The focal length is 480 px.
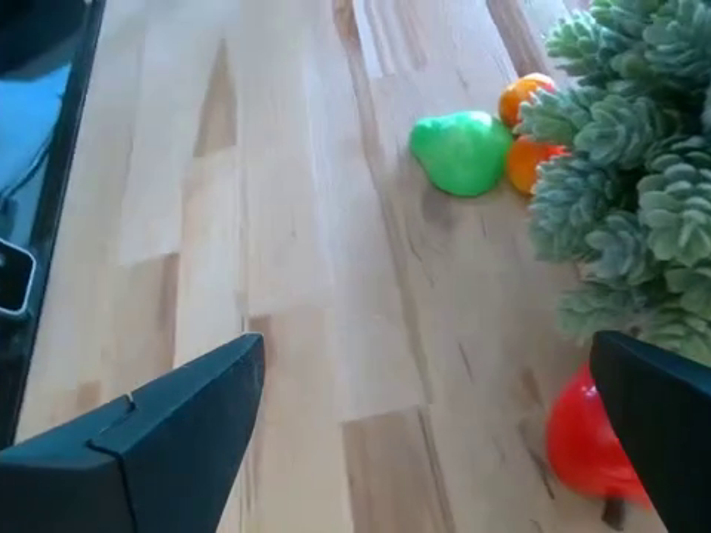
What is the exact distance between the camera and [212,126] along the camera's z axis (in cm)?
33.5

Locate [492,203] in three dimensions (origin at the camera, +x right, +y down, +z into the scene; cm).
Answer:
(7.1, -3.2, 24.2)

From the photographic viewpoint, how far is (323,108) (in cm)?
31.1

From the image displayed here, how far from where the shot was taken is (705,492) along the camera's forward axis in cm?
7.0

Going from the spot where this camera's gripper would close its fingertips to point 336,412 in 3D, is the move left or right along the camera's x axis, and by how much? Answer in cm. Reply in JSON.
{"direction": "left", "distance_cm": 2.7}

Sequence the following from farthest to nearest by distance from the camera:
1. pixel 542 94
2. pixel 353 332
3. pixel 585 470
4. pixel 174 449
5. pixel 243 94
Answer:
pixel 243 94 > pixel 353 332 > pixel 585 470 > pixel 542 94 > pixel 174 449

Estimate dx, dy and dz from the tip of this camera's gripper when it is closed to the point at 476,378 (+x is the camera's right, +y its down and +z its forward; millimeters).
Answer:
(34, 30, 97)

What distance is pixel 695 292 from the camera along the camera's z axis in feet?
0.350

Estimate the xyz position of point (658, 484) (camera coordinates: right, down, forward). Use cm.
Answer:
(5.4, 3.9, 8.1)

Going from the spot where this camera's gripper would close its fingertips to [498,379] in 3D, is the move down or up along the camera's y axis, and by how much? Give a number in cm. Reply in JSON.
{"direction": "down", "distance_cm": 3.0}

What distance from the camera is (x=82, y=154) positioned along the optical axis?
365mm

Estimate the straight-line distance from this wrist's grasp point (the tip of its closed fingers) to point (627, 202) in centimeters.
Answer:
6.3

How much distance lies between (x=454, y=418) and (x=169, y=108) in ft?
0.975

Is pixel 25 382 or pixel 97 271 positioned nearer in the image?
pixel 25 382

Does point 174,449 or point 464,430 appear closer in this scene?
point 174,449

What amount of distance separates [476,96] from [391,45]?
0.080 m

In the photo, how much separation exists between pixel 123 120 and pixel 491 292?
0.304 metres

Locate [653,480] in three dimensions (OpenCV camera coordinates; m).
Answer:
(0.054, 0.039, 0.082)

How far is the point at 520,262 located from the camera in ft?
0.730

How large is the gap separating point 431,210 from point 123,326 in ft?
0.600

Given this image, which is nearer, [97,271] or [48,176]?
[97,271]

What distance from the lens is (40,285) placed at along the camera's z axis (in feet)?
1.009

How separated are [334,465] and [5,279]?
0.223m

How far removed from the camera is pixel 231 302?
263 millimetres

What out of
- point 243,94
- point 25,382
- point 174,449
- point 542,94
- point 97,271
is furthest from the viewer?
point 243,94

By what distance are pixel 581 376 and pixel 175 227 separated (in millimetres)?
241

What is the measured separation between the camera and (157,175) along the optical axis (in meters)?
0.328
